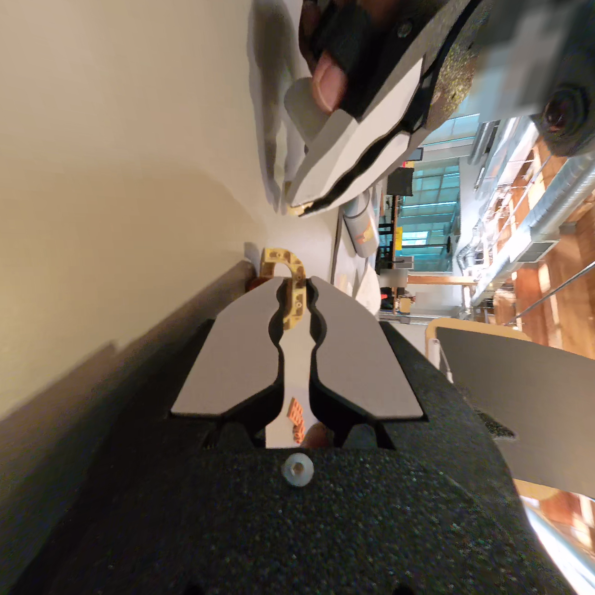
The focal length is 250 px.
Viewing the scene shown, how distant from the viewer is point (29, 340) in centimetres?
6.0

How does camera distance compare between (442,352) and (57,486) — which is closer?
(57,486)

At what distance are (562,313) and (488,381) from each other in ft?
15.270

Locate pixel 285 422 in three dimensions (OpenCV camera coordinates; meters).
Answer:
(-0.010, 0.101, 0.201)

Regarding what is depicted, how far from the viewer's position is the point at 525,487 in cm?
47.1

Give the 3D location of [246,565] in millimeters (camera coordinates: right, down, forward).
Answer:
(-8, 41, 38)

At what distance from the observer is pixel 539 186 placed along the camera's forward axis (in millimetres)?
4382

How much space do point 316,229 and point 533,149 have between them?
6948 millimetres

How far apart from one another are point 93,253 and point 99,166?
0.99 inches

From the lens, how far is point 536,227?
3.488 metres

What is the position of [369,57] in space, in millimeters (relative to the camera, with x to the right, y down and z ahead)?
(35, -118, 122)

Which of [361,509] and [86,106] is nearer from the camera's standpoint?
[361,509]

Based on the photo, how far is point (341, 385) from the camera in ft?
0.233

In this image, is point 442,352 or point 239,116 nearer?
point 239,116

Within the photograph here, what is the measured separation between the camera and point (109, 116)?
0.074 meters

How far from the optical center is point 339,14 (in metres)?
0.119

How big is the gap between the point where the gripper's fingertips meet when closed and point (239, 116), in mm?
91

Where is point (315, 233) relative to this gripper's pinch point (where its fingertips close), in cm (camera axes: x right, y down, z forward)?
(1.9, -5.5, 10.9)

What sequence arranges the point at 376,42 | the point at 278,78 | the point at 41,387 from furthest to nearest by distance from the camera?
1. the point at 278,78
2. the point at 376,42
3. the point at 41,387

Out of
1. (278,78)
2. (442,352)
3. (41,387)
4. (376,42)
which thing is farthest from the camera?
(442,352)

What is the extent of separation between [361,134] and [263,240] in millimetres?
79

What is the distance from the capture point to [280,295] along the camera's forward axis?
0.112 metres

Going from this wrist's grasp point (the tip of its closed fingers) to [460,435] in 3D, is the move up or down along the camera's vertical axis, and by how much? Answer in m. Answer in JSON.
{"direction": "down", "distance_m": 0.043}

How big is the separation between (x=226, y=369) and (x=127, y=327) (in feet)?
0.122

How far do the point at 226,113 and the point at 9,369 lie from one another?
0.420ft

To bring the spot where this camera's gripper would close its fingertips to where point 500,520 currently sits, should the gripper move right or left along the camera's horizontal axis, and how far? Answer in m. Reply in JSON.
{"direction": "right", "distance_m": 0.038}

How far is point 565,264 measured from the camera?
383.4cm
